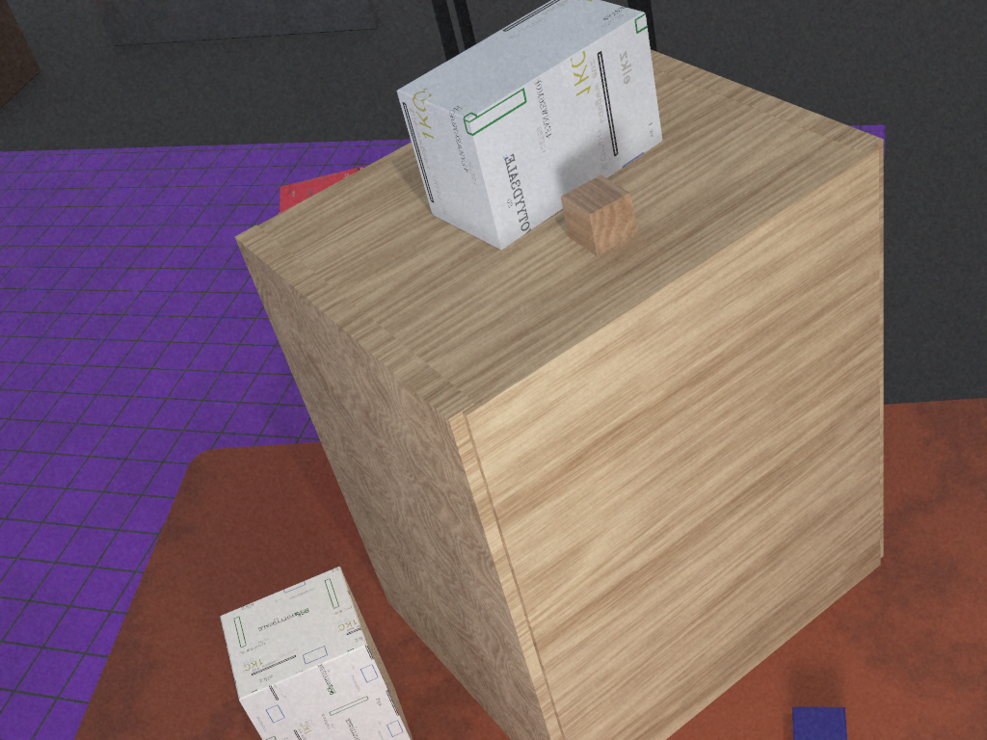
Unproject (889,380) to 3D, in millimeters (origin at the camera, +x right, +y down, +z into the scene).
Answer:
(615, 16, 1887)

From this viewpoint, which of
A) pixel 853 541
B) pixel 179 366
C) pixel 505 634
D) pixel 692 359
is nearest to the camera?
pixel 692 359

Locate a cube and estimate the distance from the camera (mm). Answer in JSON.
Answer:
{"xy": [599, 215], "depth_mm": 582}

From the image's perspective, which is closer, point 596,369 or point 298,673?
point 596,369

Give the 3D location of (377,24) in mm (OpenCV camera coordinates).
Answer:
(-313, -932, 3273)

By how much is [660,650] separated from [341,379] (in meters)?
0.247

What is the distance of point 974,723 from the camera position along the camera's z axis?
726mm

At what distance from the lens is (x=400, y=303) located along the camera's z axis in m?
0.600

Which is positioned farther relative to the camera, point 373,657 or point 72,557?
point 72,557

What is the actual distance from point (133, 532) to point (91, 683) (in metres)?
0.148

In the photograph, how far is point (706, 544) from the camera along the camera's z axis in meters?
0.687

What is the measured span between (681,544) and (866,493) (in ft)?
0.539

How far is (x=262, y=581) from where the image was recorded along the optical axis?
3.057 feet

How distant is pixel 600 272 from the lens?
0.585 m

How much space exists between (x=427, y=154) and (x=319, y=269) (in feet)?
0.273

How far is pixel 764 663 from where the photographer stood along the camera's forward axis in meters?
0.786

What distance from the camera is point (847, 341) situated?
2.223 feet

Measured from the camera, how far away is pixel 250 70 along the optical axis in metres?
3.242
